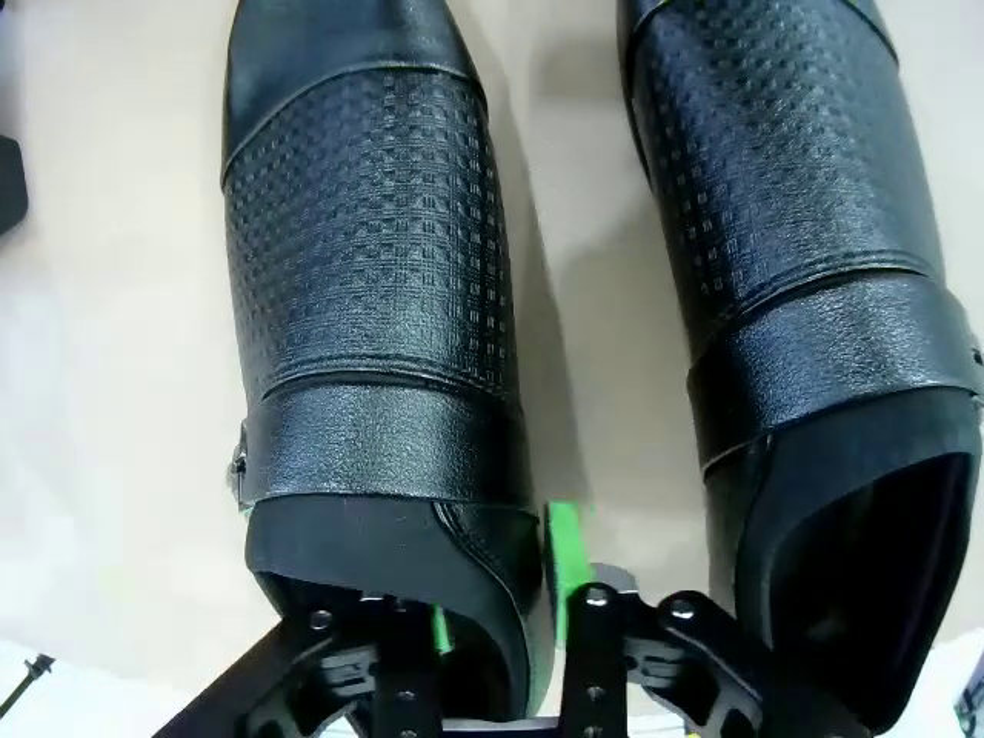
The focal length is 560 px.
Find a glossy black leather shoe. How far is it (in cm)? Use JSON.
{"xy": [385, 480], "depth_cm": 10.3}
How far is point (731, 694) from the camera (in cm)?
7.9
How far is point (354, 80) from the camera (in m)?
0.122
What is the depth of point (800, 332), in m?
0.092
